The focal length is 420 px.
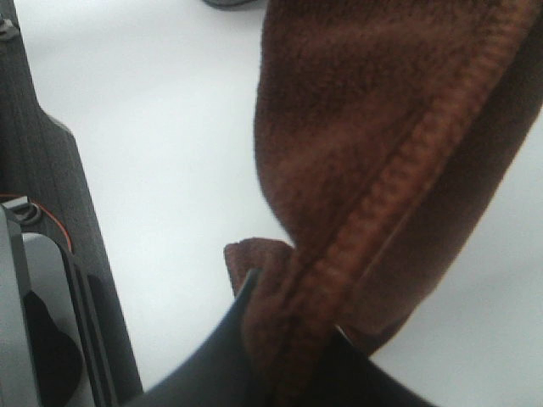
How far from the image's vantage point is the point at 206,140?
375 mm

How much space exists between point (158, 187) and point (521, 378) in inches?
12.66

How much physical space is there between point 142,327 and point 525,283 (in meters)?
0.301

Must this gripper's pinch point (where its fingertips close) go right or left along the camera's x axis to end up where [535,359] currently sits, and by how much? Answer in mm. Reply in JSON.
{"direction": "right", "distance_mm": 202}

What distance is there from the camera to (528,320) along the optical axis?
33.8 centimetres

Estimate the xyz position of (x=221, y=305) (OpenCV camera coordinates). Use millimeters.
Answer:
(-38, 88, 322)

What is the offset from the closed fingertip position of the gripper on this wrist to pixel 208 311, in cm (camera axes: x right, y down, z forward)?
(-4.8, 6.1, 19.9)

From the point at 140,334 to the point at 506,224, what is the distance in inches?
12.09

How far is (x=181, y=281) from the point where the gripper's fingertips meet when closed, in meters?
0.219

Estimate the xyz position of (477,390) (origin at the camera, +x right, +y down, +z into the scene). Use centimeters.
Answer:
(15.3, 15.0, 31.9)

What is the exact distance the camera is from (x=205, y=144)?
0.373m

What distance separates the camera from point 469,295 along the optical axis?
33.9cm

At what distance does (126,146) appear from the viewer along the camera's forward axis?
370 millimetres

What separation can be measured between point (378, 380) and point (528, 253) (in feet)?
1.126

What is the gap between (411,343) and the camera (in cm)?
32.6

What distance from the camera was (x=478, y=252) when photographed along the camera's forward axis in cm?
35.2

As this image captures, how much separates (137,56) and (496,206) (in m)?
0.349

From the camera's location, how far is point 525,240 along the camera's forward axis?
1.163 feet

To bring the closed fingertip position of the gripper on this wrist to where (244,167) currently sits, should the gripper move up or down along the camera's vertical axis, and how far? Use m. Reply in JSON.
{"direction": "up", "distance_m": 0.050}

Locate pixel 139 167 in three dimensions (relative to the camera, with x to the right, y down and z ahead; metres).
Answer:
(-0.113, -0.018, 0.364)

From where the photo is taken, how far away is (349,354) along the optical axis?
0.076 meters
